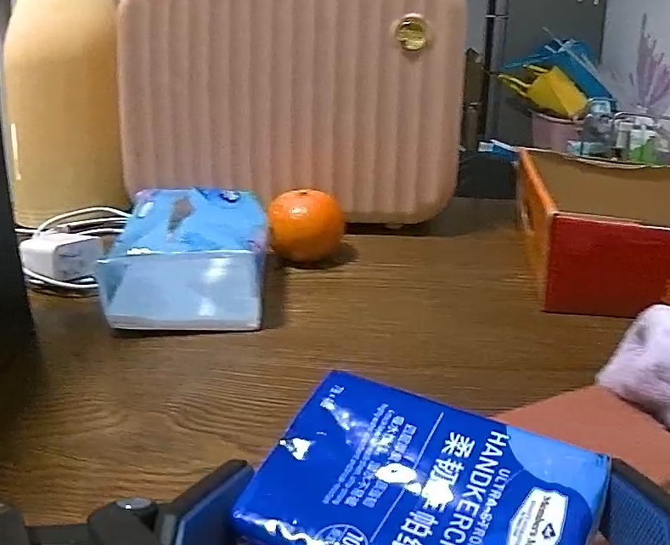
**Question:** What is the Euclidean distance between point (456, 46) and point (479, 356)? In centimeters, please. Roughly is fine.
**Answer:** 27 cm

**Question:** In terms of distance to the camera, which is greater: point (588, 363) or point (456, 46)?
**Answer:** point (456, 46)

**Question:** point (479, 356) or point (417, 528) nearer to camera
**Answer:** point (417, 528)

